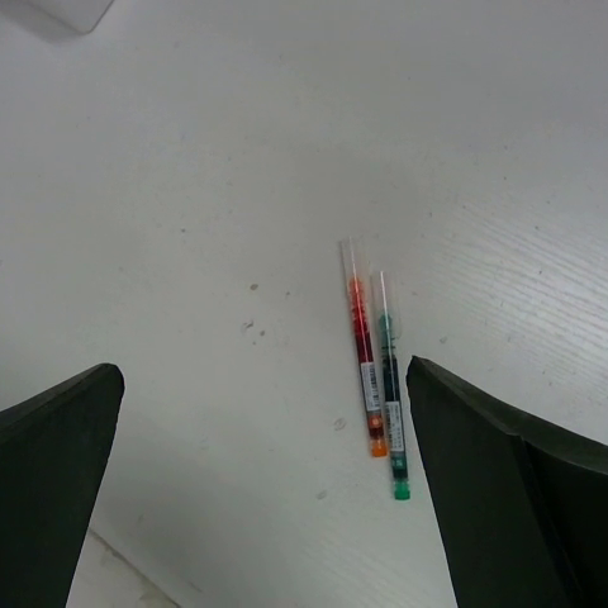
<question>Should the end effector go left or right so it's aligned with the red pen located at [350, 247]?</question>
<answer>right</answer>
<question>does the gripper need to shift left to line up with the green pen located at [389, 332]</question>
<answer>No.</answer>
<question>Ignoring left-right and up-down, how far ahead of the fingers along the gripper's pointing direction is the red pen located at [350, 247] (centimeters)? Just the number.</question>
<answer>16.4</answer>
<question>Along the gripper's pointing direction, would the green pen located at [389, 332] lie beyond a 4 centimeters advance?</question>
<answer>Yes.</answer>
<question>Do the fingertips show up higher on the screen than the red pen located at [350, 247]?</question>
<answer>No.</answer>
